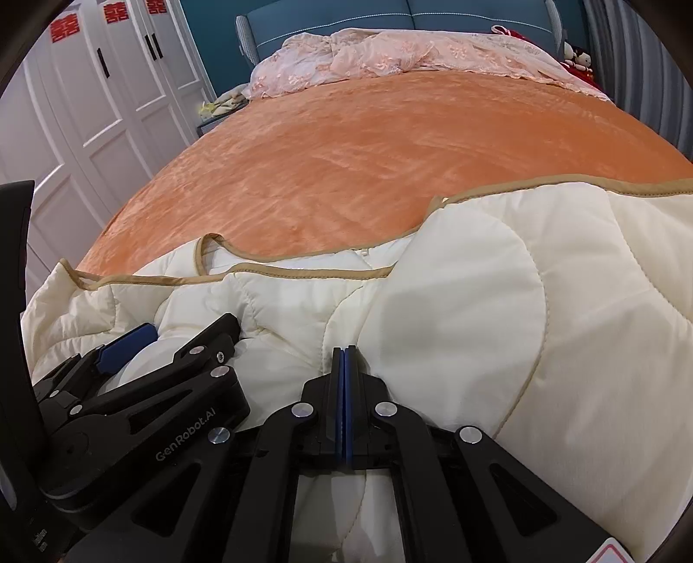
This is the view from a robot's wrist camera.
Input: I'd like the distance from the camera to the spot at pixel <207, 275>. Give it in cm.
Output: About 16.3 cm
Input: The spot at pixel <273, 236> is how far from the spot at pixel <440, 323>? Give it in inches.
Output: About 6.0 in
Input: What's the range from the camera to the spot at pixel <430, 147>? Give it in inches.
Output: About 9.8 in
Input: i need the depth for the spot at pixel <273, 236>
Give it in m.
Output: About 0.202 m
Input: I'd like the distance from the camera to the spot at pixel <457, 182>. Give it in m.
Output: About 0.195 m
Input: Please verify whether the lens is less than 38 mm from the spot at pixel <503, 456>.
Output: No
